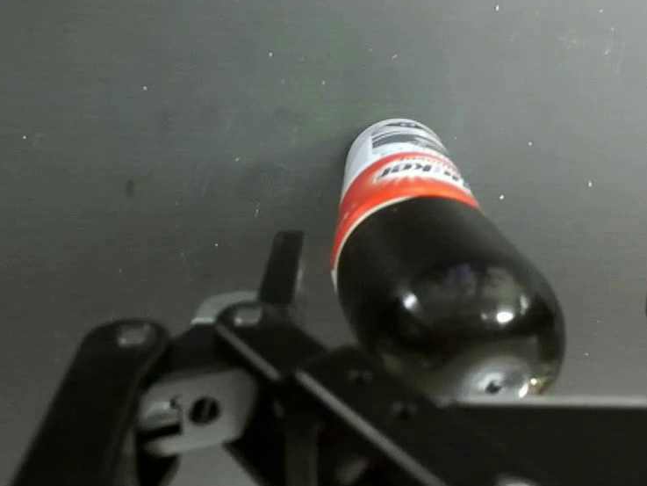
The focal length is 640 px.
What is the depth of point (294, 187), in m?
0.334
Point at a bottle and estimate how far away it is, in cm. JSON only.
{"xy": [446, 295], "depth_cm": 15.2}
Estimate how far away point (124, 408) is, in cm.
9.0
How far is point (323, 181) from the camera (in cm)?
33.3
